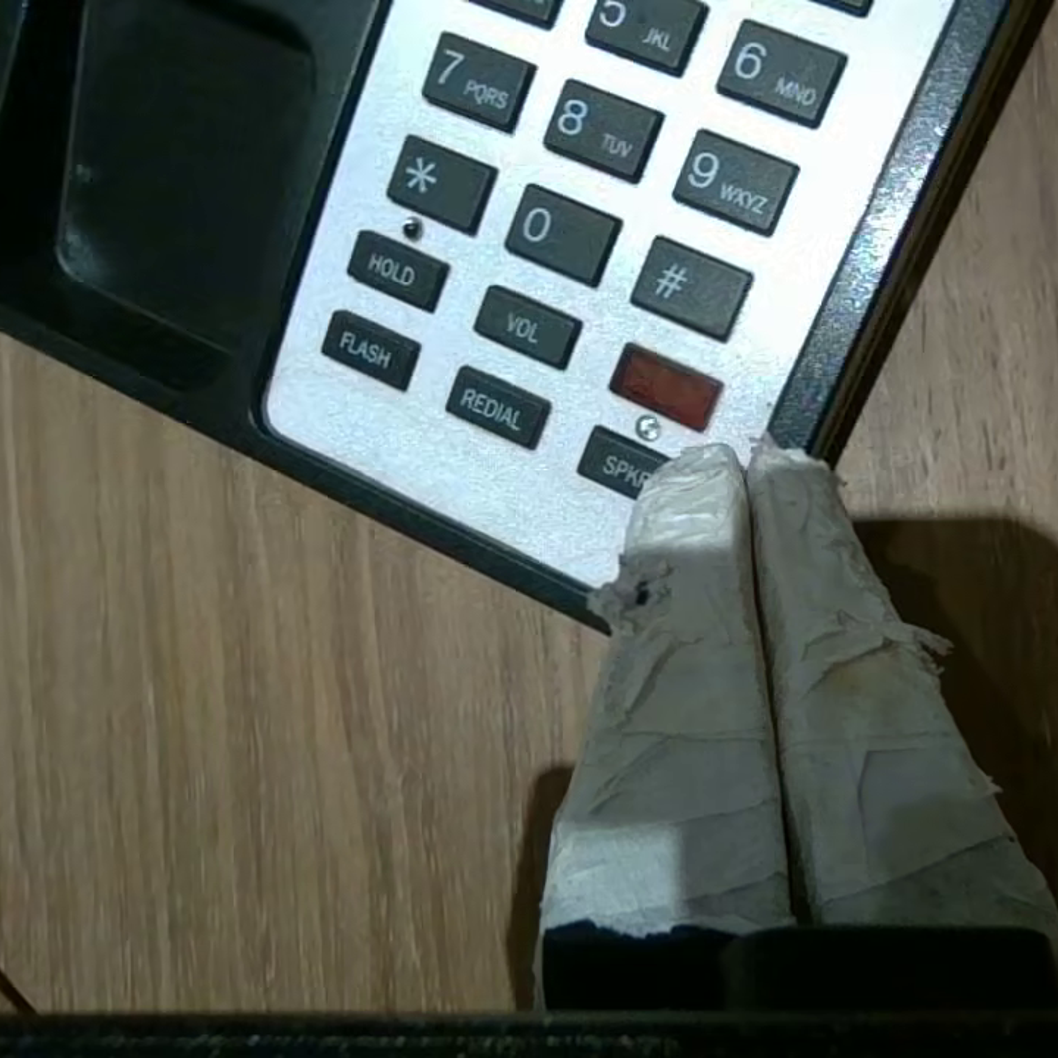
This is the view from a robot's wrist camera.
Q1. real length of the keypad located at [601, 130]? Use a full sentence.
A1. Judging from the image, the keypad located at [601, 130] is about 0.015 m long.

